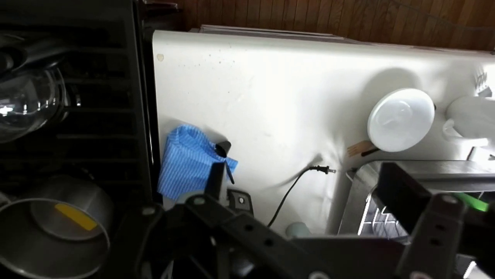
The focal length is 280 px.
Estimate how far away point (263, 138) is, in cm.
58.3
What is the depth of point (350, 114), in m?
0.593
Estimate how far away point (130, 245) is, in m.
0.092
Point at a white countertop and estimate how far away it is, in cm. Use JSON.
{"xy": [279, 97], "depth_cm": 54.9}
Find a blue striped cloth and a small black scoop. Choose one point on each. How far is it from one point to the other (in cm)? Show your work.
Blue striped cloth: pixel (185, 163), depth ≈ 55.0 cm
Small black scoop: pixel (223, 148), depth ≈ 55.6 cm
Offset across the image ≈ 7.7 cm
Depth offset = 55.6 - 55.0 = 0.6 cm
Straight-line distance = √(offset across the image² + depth offset²) = √(7.7² + 0.6²) = 7.7 cm
